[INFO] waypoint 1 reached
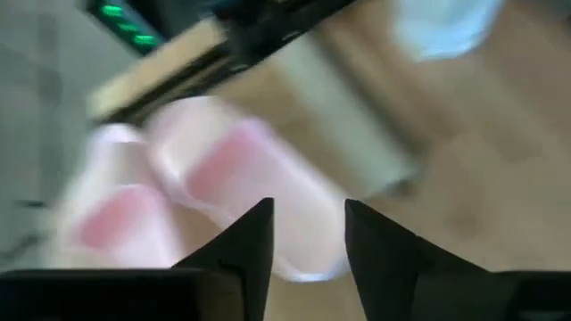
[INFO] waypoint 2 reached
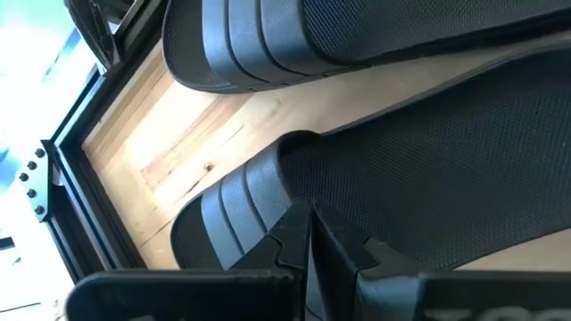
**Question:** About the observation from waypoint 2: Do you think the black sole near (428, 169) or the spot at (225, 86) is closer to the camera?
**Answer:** black sole near (428, 169)

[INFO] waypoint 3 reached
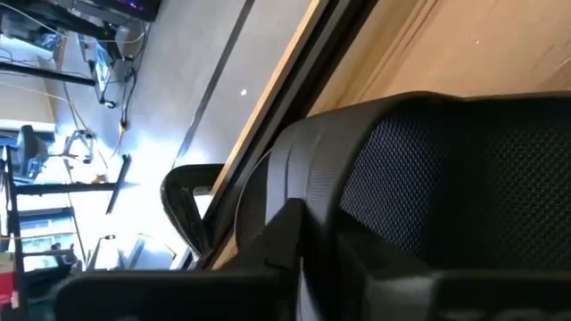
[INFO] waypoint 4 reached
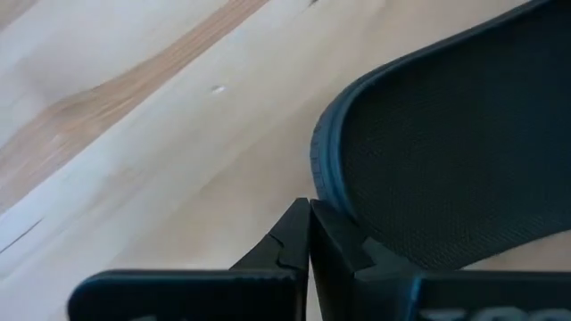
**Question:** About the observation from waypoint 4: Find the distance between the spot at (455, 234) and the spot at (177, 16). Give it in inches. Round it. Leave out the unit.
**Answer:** 6

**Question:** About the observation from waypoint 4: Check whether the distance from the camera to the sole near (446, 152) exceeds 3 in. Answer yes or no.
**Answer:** yes

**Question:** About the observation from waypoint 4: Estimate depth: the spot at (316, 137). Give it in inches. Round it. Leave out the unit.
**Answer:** 5

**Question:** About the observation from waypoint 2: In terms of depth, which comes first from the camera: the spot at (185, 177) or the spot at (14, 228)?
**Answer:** spot at (185, 177)

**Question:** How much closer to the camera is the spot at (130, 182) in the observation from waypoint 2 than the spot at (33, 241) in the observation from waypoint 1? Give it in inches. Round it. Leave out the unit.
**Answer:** 60

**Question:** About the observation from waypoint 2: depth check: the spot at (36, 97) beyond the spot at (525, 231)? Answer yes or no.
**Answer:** yes

